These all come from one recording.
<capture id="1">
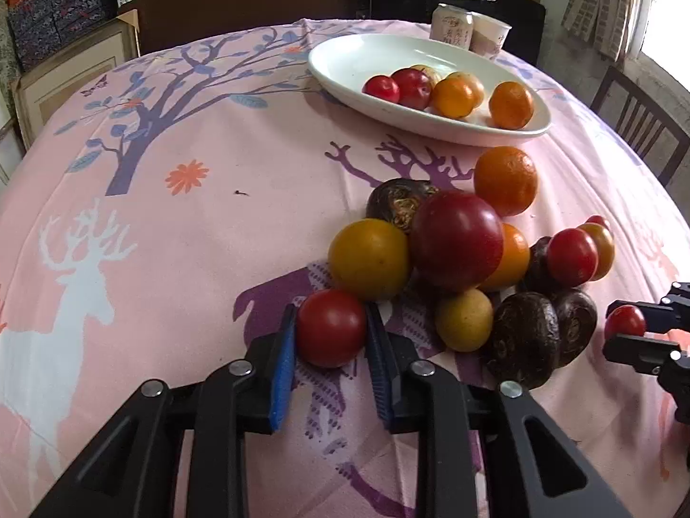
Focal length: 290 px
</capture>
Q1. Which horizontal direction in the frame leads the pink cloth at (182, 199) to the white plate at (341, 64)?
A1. right

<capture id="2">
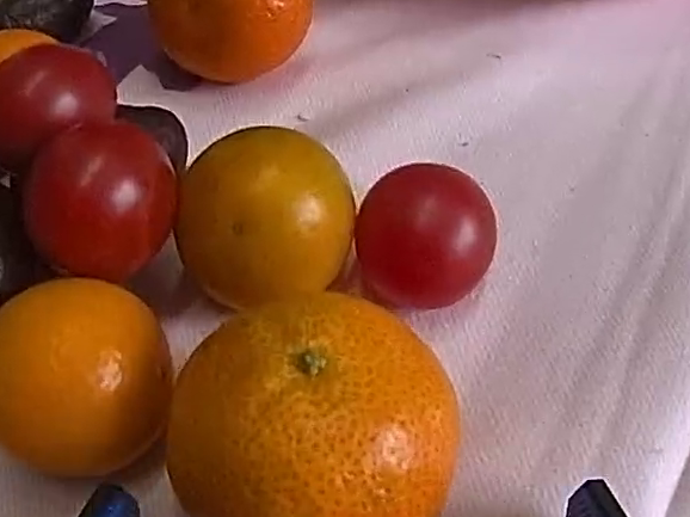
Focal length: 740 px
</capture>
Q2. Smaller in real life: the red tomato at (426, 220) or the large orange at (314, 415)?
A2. red tomato

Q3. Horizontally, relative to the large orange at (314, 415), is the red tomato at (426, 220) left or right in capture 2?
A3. right

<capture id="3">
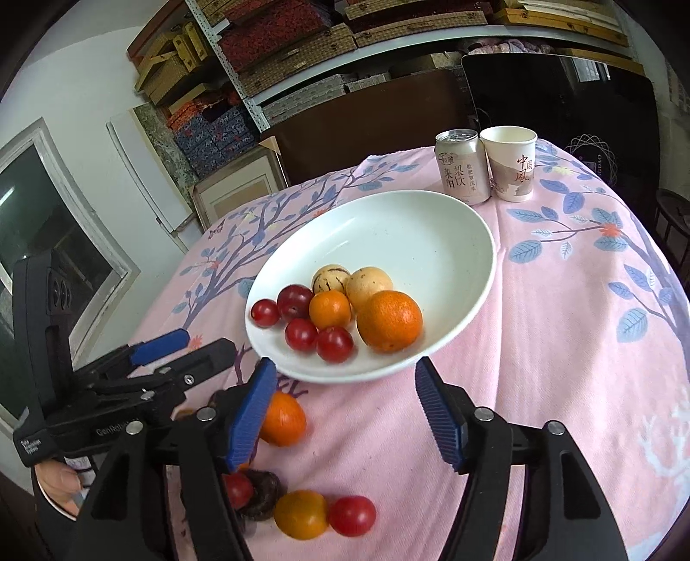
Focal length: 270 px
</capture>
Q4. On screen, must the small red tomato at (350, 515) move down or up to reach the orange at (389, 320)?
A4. up

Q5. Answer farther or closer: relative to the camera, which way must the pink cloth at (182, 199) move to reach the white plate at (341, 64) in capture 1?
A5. farther

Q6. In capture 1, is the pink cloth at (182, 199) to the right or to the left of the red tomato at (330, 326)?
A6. left

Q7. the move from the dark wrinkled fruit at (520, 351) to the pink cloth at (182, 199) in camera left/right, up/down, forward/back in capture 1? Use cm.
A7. left 17.0; up 7.1; forward 7.6

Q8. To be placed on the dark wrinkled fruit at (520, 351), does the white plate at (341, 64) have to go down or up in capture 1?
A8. down

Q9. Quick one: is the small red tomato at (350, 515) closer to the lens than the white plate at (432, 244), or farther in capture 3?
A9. closer

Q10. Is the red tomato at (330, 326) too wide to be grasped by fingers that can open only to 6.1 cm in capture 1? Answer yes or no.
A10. No.

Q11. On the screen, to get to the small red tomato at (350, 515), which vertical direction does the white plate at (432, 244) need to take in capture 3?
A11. down

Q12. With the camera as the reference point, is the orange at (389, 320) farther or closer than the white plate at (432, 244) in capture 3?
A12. closer

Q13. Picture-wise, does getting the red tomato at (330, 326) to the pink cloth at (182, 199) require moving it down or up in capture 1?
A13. up

